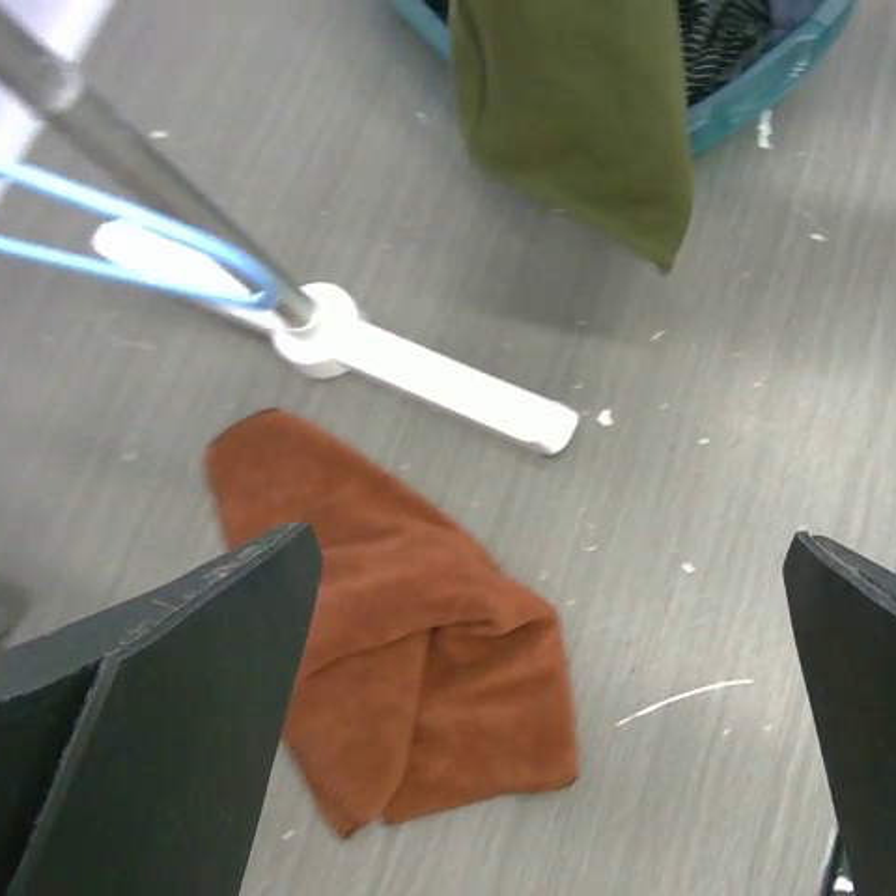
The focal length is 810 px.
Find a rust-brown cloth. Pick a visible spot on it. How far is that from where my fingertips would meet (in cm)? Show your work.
Where the fingertips would meet: pixel (545, 550), depth ≈ 14.9 cm
Rust-brown cloth: pixel (430, 723), depth ≈ 44.6 cm
Ahead = object depth - fingertip depth = 44.6 - 14.9 = 29.7 cm
Right of the fingertips ≈ -6.9 cm
Down from the fingertips ≈ 13.2 cm
Straight-line distance = √(ahead² + right² + down²) = √(29.7² + (-6.9)² + 13.2²) = 33.2 cm
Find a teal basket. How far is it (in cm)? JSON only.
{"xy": [727, 111], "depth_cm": 47.7}
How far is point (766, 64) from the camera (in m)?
0.47
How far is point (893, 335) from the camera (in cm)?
50.3
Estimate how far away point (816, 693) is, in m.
0.13
